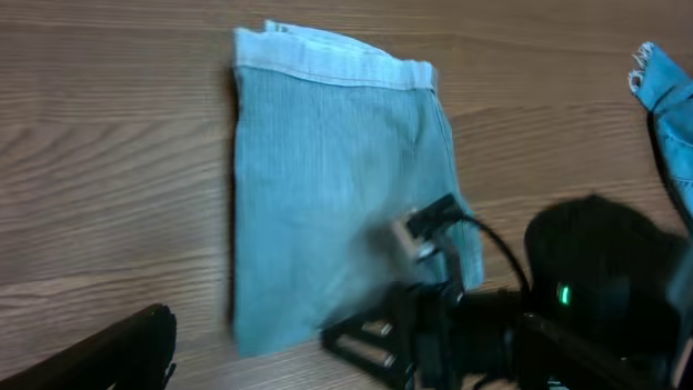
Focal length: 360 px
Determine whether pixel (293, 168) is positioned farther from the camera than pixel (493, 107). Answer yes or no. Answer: No.
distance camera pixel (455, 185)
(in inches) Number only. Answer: 16.7
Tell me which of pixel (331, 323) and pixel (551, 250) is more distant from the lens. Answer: pixel (331, 323)
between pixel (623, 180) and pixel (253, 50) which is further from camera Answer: pixel (623, 180)
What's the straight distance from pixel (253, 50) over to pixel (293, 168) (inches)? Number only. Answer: 4.8
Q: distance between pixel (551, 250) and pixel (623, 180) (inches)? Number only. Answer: 19.0
